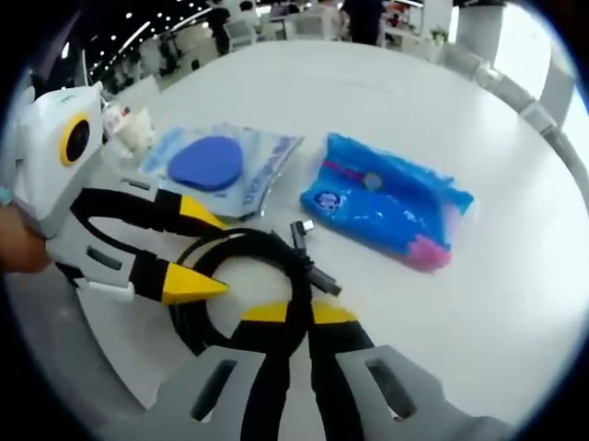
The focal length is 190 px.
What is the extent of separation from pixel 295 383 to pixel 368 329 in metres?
0.064

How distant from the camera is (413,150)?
19.6 centimetres

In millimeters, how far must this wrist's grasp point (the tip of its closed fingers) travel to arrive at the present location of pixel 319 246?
39

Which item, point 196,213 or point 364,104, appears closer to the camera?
point 196,213

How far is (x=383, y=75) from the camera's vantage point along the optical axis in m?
0.333

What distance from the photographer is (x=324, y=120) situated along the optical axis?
233mm

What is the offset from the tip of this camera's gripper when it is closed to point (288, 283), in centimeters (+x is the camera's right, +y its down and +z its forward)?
(-1.8, -0.7, 0.9)

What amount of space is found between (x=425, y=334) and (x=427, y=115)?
31.4 centimetres

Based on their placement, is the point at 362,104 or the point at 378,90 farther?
the point at 378,90

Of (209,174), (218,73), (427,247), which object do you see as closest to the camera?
(427,247)

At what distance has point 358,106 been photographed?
25.1cm

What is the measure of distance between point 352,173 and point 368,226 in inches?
1.83

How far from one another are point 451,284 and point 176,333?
232 millimetres

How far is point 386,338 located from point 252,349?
0.323 ft

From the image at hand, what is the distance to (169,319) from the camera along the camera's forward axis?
0.405ft

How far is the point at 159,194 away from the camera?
0.119 meters

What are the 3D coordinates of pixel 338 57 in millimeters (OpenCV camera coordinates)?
(118, -472, 426)

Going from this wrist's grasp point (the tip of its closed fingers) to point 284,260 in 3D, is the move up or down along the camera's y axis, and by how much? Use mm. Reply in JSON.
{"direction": "up", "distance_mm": 24}

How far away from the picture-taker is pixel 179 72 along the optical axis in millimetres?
3094

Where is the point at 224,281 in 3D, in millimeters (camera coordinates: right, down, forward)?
(-58, 51, 140)

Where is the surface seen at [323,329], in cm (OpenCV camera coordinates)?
(1.1, 4.9, 7.4)

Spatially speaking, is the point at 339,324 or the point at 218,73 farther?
the point at 218,73

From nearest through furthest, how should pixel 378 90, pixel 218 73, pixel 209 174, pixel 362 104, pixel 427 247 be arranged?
pixel 427 247
pixel 209 174
pixel 362 104
pixel 378 90
pixel 218 73

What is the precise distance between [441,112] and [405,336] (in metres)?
0.362

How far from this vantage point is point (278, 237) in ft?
0.469

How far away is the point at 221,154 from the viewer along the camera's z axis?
0.655 feet

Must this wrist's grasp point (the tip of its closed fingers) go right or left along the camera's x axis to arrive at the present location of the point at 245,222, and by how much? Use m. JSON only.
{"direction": "left", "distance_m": 0.057}
